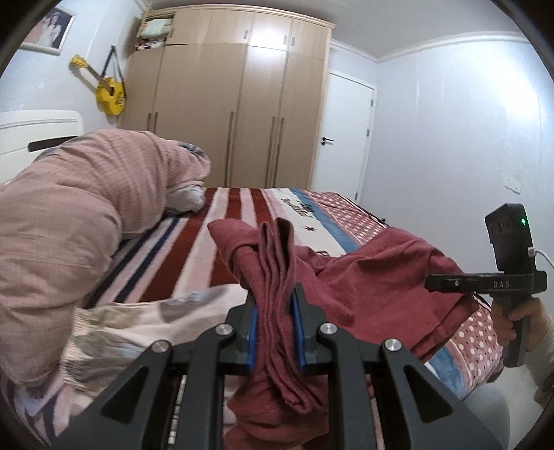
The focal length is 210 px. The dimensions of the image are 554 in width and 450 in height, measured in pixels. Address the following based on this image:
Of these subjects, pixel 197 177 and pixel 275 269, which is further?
pixel 197 177

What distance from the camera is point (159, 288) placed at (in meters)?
0.44

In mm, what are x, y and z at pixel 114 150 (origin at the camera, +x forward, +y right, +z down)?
(404, -421, -217)

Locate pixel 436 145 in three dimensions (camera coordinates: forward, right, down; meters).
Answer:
(1.602, 1.679, -0.917)

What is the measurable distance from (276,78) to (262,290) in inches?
88.95

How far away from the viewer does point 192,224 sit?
2.633 ft

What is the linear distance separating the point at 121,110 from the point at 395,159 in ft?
10.56

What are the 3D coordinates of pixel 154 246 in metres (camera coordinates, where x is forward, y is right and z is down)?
(0.619, -0.400, 0.044)

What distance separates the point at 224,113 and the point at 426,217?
7.638 feet

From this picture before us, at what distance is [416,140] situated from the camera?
1880 millimetres

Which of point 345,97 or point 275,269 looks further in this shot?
point 345,97

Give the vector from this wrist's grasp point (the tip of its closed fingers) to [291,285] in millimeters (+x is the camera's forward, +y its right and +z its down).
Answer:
(-23, 9, -8)

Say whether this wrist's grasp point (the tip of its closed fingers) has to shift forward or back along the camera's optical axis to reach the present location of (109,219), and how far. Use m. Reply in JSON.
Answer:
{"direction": "forward", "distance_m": 0.243}

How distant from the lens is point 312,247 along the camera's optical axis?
0.71 meters

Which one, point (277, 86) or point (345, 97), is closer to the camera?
point (277, 86)

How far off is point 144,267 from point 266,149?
1.81 m

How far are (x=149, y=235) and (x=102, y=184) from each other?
1.147 feet

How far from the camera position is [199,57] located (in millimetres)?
1460

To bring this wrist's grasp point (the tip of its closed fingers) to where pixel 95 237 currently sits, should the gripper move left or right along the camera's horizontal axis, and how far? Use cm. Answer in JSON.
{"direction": "left", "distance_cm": 36.6}

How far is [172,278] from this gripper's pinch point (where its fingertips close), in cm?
44.1

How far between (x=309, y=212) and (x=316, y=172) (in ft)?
6.46

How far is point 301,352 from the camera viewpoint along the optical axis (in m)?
0.07

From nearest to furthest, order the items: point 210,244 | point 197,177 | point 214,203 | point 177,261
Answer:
1. point 177,261
2. point 210,244
3. point 197,177
4. point 214,203

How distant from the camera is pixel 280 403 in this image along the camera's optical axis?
74 mm

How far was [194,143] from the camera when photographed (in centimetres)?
184.7

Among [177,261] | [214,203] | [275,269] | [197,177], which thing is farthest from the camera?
[214,203]

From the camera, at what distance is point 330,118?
2.53 meters
